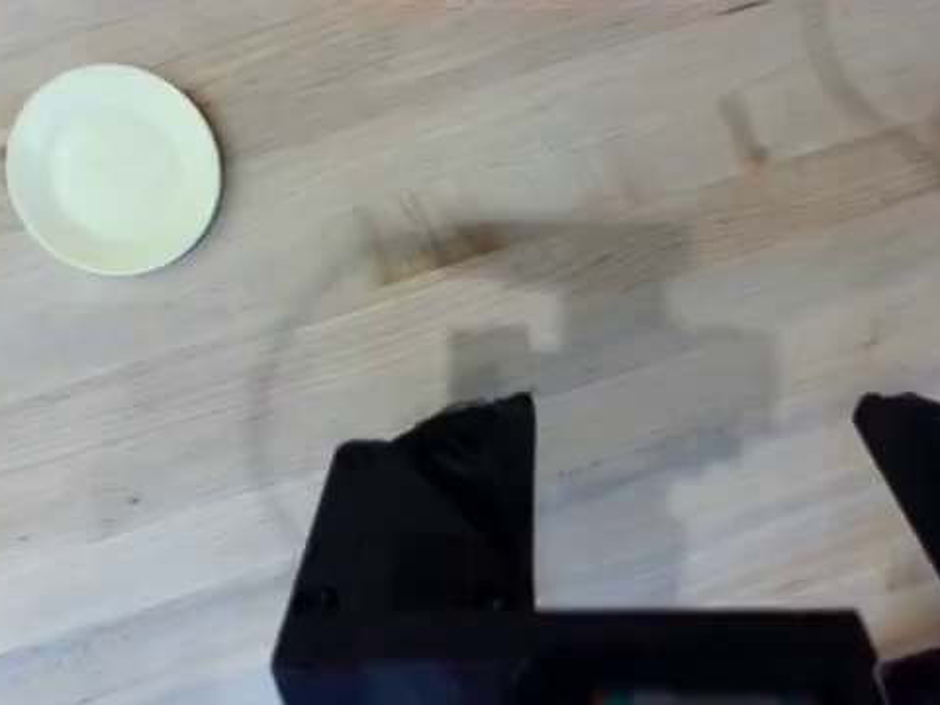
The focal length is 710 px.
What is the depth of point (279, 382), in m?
0.416
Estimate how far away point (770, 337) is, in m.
0.426
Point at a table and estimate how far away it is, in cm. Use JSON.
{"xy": [700, 177], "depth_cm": 41.7}
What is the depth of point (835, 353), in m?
0.429
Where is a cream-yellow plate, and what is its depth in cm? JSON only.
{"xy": [114, 167], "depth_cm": 40.0}
